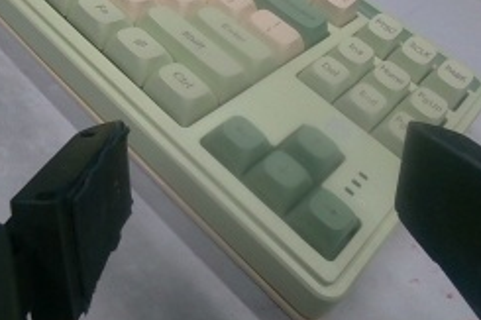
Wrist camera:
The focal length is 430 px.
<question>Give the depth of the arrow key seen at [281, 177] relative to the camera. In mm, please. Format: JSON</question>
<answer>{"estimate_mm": 136}</answer>
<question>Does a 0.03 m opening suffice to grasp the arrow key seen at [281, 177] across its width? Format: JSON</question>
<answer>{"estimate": true}</answer>
